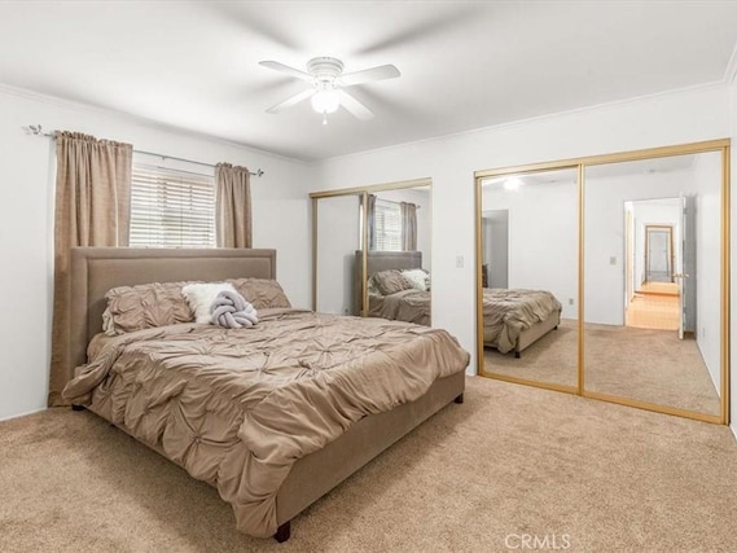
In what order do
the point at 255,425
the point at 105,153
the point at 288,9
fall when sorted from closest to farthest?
1. the point at 255,425
2. the point at 288,9
3. the point at 105,153

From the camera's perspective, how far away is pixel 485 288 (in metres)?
4.16

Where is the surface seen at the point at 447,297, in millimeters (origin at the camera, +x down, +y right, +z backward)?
(215, 815, -4330)

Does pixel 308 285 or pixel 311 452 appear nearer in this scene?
pixel 311 452

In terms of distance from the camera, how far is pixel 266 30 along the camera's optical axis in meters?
2.24

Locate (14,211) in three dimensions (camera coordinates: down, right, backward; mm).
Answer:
(-484, -2643, -2975)

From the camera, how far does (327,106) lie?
2.66 metres

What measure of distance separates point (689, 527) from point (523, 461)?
0.76 meters

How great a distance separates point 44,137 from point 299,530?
3.39 metres

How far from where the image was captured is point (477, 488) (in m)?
2.15

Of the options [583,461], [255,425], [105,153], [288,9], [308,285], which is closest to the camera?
[255,425]

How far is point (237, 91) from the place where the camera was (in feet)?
10.1

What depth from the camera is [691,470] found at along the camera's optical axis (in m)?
2.36

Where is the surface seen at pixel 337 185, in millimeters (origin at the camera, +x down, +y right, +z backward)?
(-1140, -398, -5172)

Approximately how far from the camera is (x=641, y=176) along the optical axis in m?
3.45

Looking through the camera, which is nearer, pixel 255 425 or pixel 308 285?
pixel 255 425

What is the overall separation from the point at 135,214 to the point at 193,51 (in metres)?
1.87

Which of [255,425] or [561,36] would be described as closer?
[255,425]

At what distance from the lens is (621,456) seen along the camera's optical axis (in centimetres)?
252

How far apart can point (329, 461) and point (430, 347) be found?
1167mm

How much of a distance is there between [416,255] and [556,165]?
1.63 m

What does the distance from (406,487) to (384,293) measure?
2.86 m

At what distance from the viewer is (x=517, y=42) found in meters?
2.43
